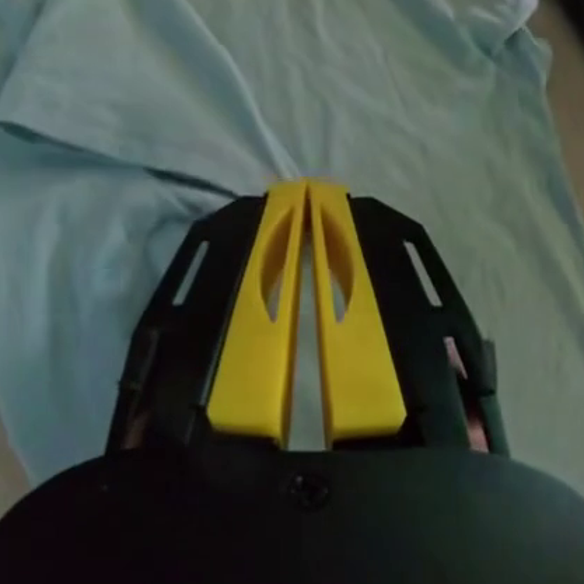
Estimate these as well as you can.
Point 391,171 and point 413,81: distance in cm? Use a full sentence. Between point 391,171 and point 413,81, the distance is 6.2 centimetres.
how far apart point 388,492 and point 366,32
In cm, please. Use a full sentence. Going straight from point 388,492 to point 366,32 covers 22.3 centimetres.
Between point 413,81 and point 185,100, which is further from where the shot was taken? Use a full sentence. Of point 185,100 and point 413,81, the one with the larger depth is point 413,81.
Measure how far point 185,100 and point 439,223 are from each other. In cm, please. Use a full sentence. The distance from point 185,100 to point 439,223 is 14.3 centimetres.
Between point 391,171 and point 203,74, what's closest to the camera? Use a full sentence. Of point 391,171 and point 203,74, the shallower in depth is point 203,74.
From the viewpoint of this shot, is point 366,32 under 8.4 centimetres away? nope
